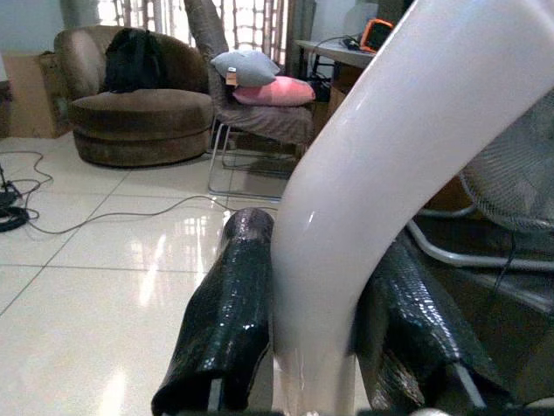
1. So how far away from us is the spot at pixel (81, 395) in this picture, in cm? A rough figure will do. Reply in plain English.
The z-distance from the camera to the spot at pixel (81, 395) is 74 cm.
2. From the camera's viewpoint, is the spot at pixel (123, 370) closer in than the spot at pixel (214, 44)? Answer yes or no.
Yes.
3. How far from the camera would you say the spot at pixel (500, 186) is, in cm? A rough figure will do. Reply in plain English.
From the viewpoint of this photo, the spot at pixel (500, 186) is 65 cm away.
4. Tell me how far into the scene the spot at pixel (301, 295) sits, measured from the camera. (Unit: cm) A rough figure will do. Reply in plain English.
From where the picture was taken, the spot at pixel (301, 295) is about 7 cm away.
5. Which one is less deep in the scene, the spot at pixel (342, 364) or the spot at pixel (238, 68)? Reply in plain English.
Weighing the spot at pixel (342, 364) against the spot at pixel (238, 68) for camera distance, the nearer is the spot at pixel (342, 364).
